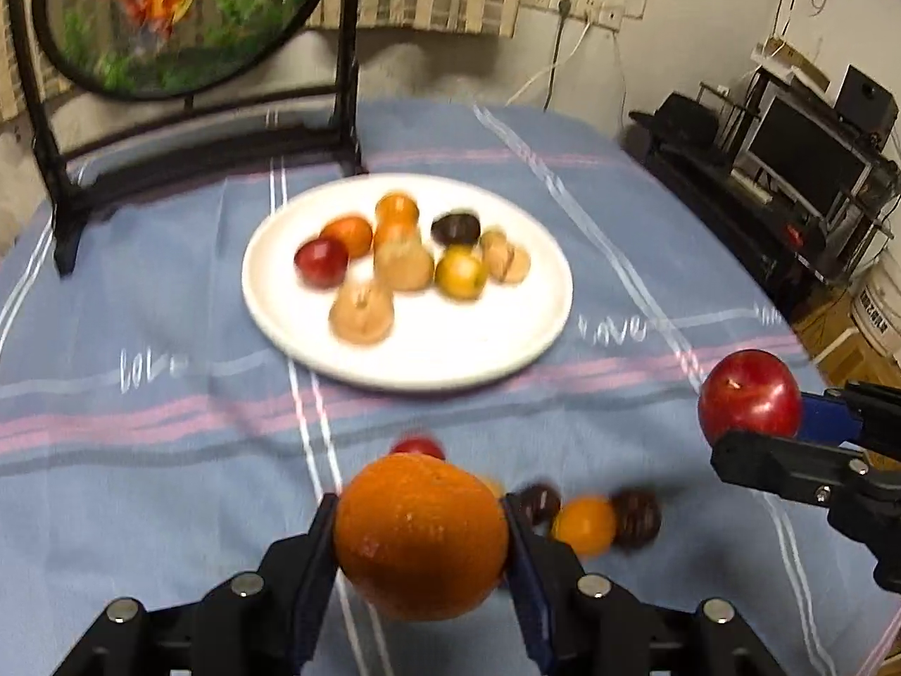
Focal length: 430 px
What would you say the width of the dark fruit at (322, 258) is in cm? A rough figure will do. Just the number. -> 4
If I'm looking through this camera, how far away is the round orange at (420, 535) in cm? A rough figure will do. Just the number. -> 9
If you measured from the camera, would the white plate at (440, 344) or the red apple at (749, 392) be closer? -> red apple
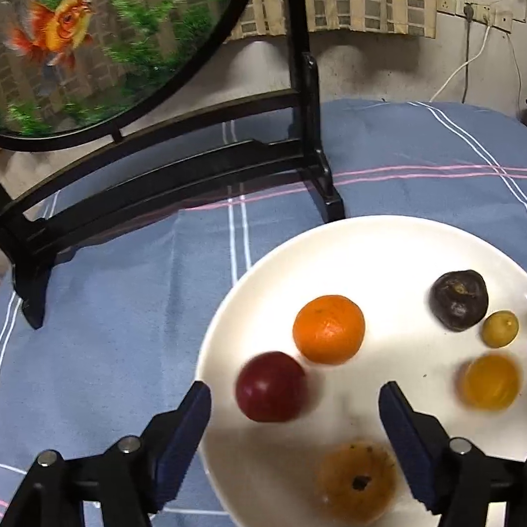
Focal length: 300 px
What would you say the width of the big orange at (330, 325) is in cm? A rough figure will do. Just the number. -> 4
If I'm looking through this camera, how far away is the big orange at (330, 325) in cm? A rough figure will do. Just the number. -> 17
If you measured from the camera, would the white plate at (385, 263) or the dark brown fruit at (459, 294) be closer? -> dark brown fruit
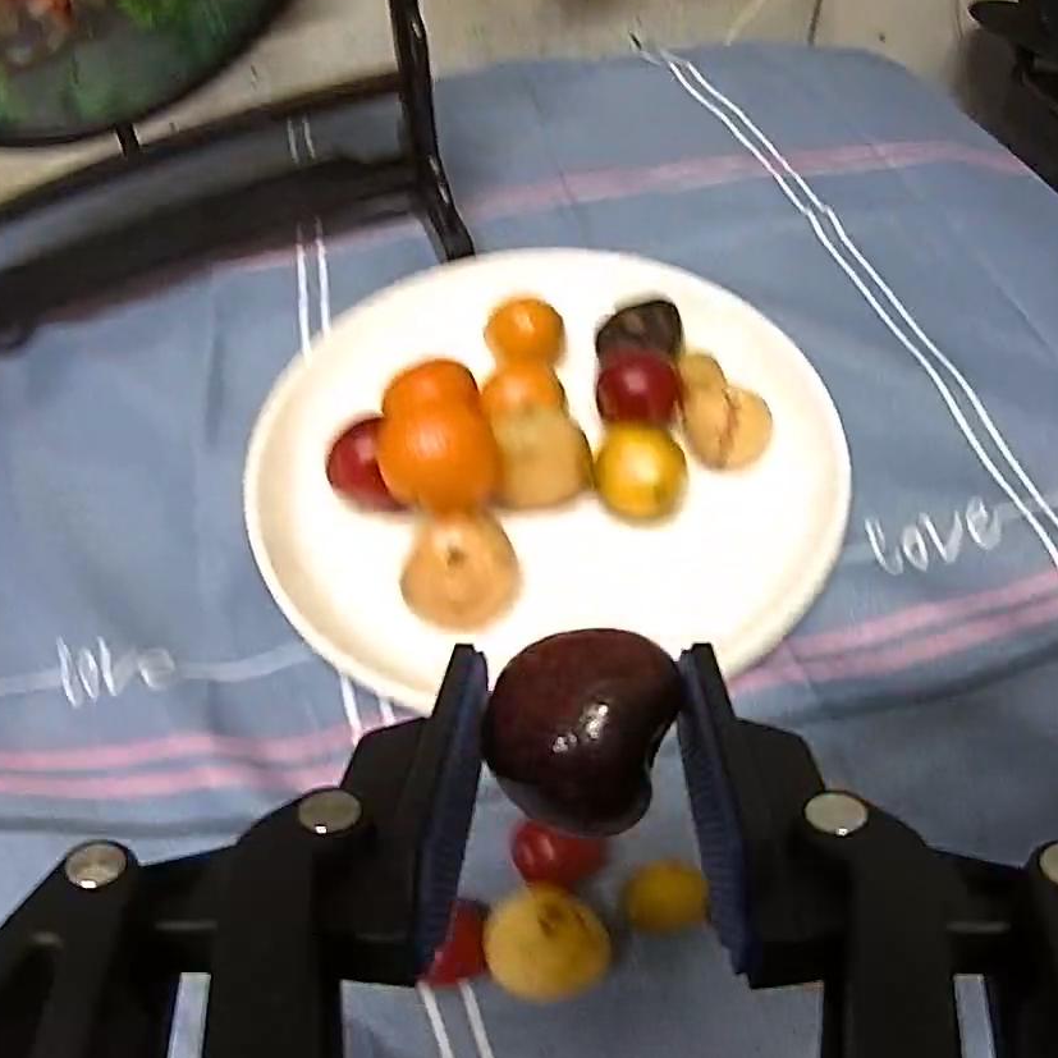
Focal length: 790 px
What would you say the width of the orange fruit at (439, 457) is in cm? A rough figure will do. Just the number. -> 5
If I'm looking through this camera, how far away is the dark maroon fruit at (581, 711) in cm? A rough figure will do. Just the number. -> 10
If you measured from the camera, would the small yellow fruit at (546, 942) or the orange fruit at (439, 457) be closer? -> small yellow fruit
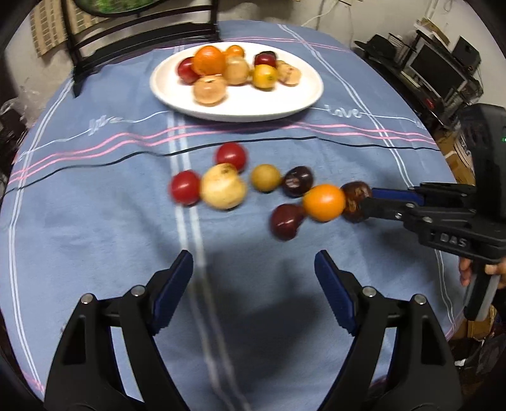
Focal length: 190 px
What would you say the width of the large yellow fruit at (224, 190) is in cm? A rough figure will do. Just the number. -> 4
If I'm looking through this camera, how far away is the dark fruit at (297, 181) in cm? A rough figure will do. Just the number. -> 17
If you measured from the camera, would the orange fruit at (324, 201) or the blue cloth at (253, 336) be closer? -> blue cloth
